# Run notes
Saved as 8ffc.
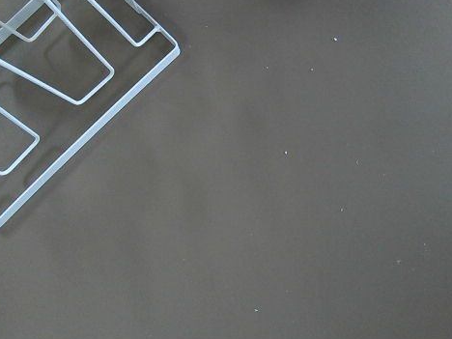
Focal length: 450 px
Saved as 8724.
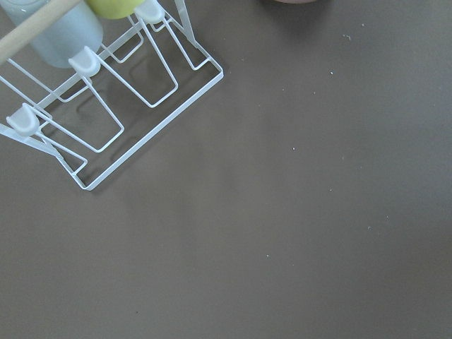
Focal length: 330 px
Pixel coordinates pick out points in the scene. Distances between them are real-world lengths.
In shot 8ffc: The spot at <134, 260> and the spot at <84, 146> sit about 11.8cm from each other.
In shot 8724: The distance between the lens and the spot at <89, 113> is 42.6cm.
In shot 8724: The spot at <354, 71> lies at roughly 41.6cm from the camera.
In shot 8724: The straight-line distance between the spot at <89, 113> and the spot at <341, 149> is 32.2cm.
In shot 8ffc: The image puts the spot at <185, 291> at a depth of 39.7cm.
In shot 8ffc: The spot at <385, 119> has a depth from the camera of 41.4cm.
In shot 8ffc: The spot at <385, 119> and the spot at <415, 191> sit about 7.0cm from each other.
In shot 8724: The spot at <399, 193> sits 38.6cm from the camera.
